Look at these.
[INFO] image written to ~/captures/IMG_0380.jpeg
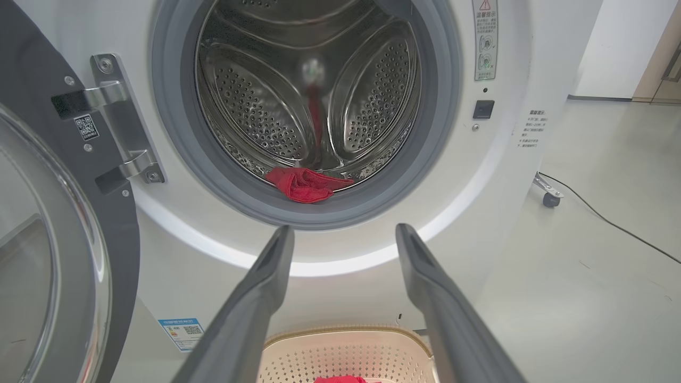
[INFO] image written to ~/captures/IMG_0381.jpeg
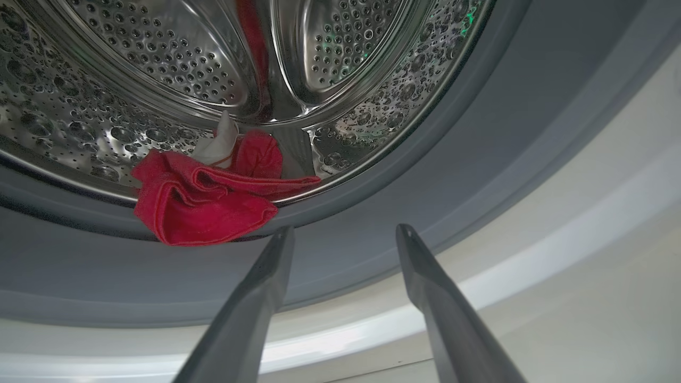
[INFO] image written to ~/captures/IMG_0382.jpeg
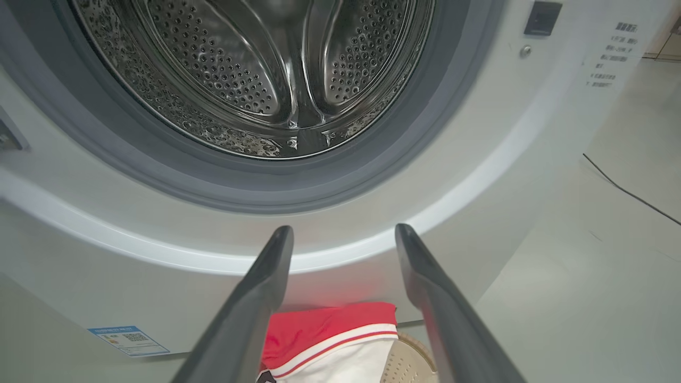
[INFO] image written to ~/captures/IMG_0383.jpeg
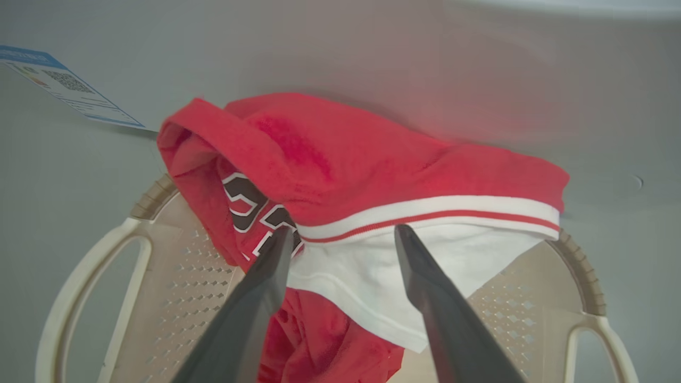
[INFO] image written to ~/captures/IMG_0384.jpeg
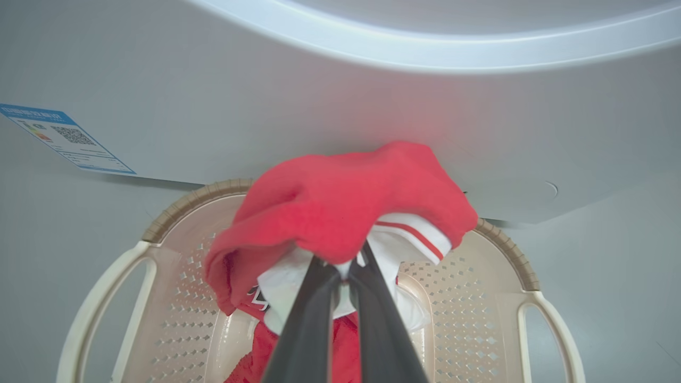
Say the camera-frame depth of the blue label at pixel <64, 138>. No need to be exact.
224 mm
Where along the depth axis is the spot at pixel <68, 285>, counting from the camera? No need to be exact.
270 mm
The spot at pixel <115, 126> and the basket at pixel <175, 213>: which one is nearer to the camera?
The basket at pixel <175, 213>
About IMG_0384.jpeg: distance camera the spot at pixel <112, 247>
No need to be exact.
291 mm
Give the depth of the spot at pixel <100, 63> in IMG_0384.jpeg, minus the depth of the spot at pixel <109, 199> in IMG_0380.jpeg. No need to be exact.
-86 mm
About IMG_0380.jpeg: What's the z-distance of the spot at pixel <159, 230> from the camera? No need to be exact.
328 mm
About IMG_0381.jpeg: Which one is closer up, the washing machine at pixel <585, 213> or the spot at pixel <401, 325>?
The washing machine at pixel <585, 213>
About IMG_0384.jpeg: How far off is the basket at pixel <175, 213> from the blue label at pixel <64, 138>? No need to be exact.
163 mm
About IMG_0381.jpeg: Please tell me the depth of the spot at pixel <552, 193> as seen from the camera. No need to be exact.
124 mm
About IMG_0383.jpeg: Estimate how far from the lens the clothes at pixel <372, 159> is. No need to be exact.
122 mm
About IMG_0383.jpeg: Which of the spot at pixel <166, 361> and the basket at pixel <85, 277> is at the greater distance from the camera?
The spot at pixel <166, 361>
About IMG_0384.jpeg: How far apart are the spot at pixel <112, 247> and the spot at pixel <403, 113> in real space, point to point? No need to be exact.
341 mm
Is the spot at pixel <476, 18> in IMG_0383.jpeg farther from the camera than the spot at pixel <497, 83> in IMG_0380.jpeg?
No
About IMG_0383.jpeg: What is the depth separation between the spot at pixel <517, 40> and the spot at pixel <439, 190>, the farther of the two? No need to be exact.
35 mm
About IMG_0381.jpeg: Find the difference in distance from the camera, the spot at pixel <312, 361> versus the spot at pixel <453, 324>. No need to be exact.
138 mm
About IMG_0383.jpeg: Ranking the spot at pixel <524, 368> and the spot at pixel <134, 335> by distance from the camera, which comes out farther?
The spot at pixel <524, 368>
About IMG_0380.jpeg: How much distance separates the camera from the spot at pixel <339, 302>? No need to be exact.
445 mm
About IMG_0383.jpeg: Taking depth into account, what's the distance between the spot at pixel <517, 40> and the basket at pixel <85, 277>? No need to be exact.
213 mm
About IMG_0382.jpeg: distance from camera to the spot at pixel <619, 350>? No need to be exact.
438 mm
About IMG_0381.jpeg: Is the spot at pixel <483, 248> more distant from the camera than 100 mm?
Yes
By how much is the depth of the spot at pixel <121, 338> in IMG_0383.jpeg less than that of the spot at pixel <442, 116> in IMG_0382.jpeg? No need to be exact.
64 mm
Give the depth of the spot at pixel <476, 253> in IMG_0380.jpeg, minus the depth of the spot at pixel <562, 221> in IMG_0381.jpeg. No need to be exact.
280 mm
